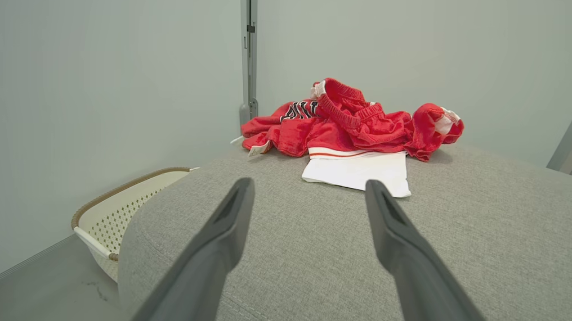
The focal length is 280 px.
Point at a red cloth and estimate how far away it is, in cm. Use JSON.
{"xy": [332, 126], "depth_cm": 39.4}
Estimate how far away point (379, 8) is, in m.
0.750
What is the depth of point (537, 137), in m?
0.694
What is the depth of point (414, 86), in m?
0.787
